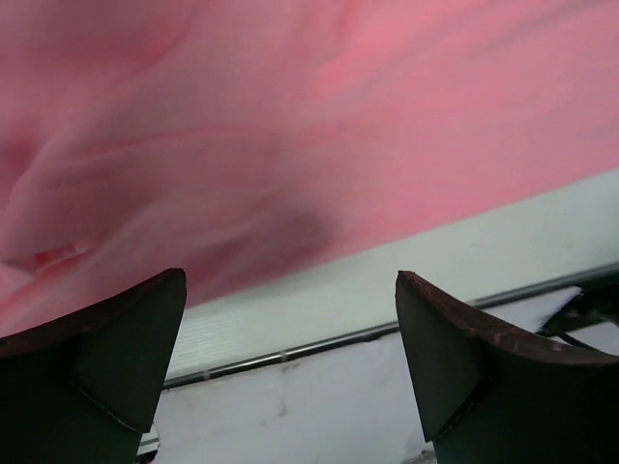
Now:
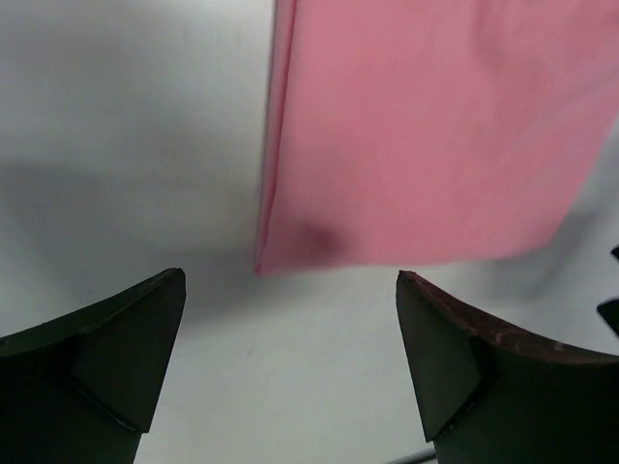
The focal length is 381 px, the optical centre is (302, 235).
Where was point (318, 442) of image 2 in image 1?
[389, 254]
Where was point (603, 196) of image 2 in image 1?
out of view
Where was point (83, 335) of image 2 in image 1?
on the gripper
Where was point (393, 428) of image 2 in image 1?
[488, 245]
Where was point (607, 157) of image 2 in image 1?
out of view
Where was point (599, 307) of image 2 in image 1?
moved
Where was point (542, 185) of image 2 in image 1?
out of view
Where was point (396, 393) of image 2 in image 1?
[497, 179]
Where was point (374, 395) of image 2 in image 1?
[468, 177]
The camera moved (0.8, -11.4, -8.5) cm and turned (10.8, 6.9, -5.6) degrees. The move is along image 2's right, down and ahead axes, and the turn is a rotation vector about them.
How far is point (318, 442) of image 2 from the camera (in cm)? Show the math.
In image 1: (389, 254)
Lens distortion: small
With the camera's turn undone = (389, 254) rotated by (-10.8, -6.9, 5.6) degrees = (338, 333)
Shift in y = 333 - 442 = -109 px
Pixels from centre = 333 - 235 = 98 px
Depth = (focal length × move down - pixels from centre × move ahead) / shift = (381 × (-11.4) - 98 × (-8.5)) / (-109) = (-4343.4 - (-833)) / (-109) = -3510.4 / (-109) = 32.2 cm
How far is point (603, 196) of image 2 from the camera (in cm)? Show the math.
In image 1: out of view, so can't triangulate
Estimated depth ≈ 27.9 cm
